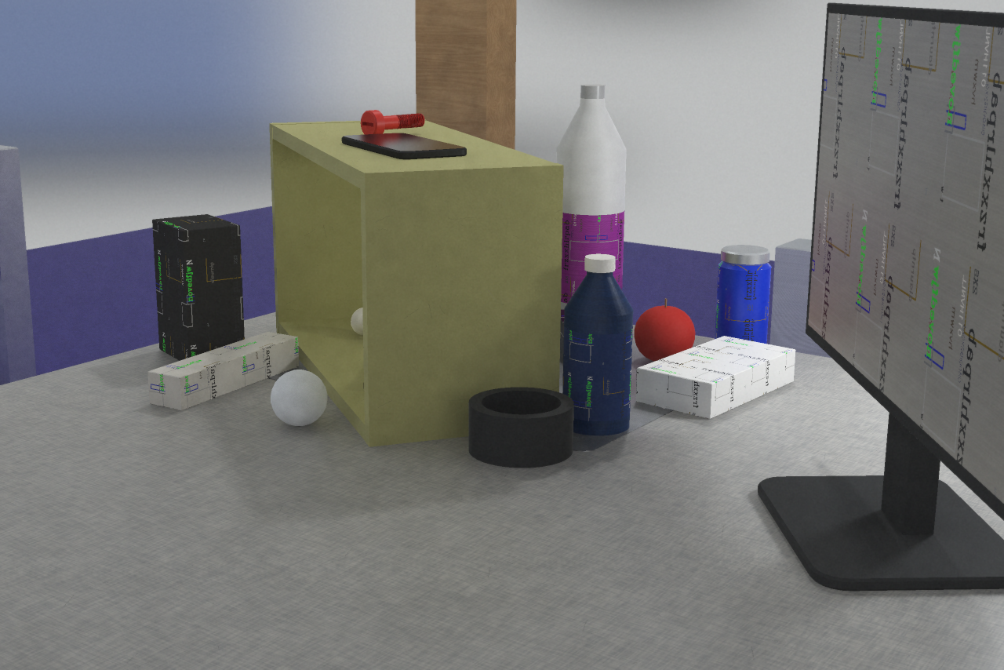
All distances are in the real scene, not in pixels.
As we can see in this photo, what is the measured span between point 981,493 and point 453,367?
0.56 m

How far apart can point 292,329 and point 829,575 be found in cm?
85.7

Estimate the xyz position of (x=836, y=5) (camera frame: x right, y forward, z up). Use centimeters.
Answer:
(30.2, 123.8, 29.7)

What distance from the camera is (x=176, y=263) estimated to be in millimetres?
1576

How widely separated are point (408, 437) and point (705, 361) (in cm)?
35.5

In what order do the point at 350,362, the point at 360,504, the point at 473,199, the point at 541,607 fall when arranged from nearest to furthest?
the point at 541,607 → the point at 360,504 → the point at 473,199 → the point at 350,362

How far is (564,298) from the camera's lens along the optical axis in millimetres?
1741

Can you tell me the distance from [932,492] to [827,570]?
0.411 feet

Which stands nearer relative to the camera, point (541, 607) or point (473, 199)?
point (541, 607)

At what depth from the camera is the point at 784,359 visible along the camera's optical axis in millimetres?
1522

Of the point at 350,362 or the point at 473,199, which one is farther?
the point at 350,362

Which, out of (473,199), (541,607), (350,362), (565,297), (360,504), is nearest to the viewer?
(541,607)

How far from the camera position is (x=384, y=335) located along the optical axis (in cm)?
129.9

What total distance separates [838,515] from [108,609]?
58.4cm

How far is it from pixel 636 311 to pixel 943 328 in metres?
4.34

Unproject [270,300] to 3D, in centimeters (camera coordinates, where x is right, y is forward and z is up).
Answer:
(-92.1, 544.5, 13.9)

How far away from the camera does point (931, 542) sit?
1083 millimetres

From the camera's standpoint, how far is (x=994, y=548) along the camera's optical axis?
1.07 metres

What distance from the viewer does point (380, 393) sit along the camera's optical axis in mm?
1311

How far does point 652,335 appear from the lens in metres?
1.59

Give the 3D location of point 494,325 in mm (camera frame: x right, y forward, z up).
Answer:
(-7, 1335, 10)

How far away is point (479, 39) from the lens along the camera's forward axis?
3204mm

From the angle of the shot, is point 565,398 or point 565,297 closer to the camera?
point 565,398
